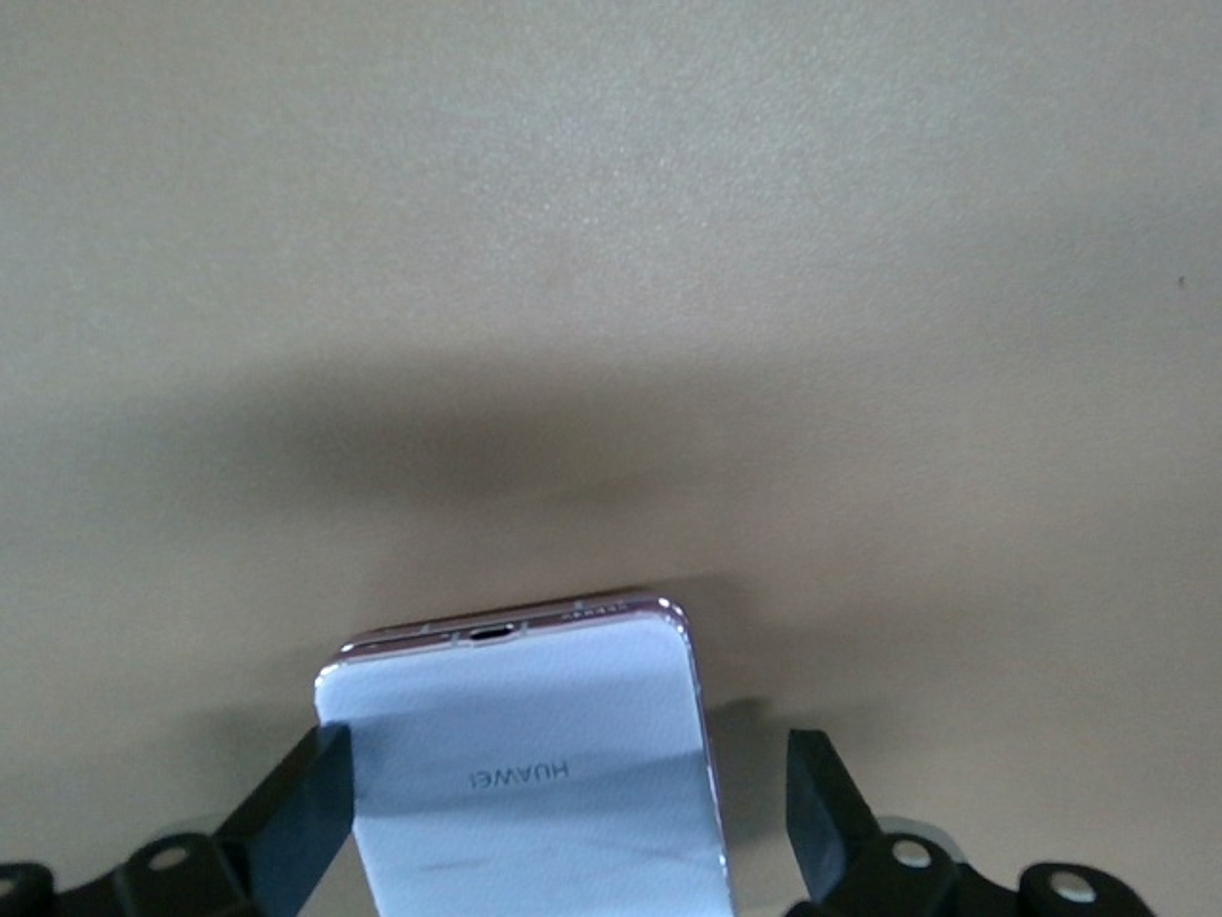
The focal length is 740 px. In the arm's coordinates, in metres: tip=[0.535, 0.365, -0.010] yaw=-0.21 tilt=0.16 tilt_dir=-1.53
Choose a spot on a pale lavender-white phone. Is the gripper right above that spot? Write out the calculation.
Pale lavender-white phone: at (531, 763)
Going straight down, the gripper lands at: (570, 746)
Error right in the image ≈ -0.007 m
Error up in the image ≈ 0.009 m, after correcting for the viewing angle (in raw pixels, the point is below the landing spot)
Image right, in the arm's axes = (cos(yaw), sin(yaw)) = (cos(-0.21), sin(-0.21)) = (0.978, -0.208)
Image up, in the arm's axes = (-sin(yaw), cos(yaw)) = (0.208, 0.978)
Move = error right · image right + error up · image up = -0.007 · (0.978, -0.208) + 0.009 · (0.208, 0.978) = (-0.005, 0.010) m
New position = tip + move = (0.535, 0.365) + (-0.005, 0.010) = (0.530, 0.375) m
Length of the move = √((-0.005)² + 0.010²) = 0.011 m
Lined up (within 0.02 m)? 0.011 < 0.02, so yes
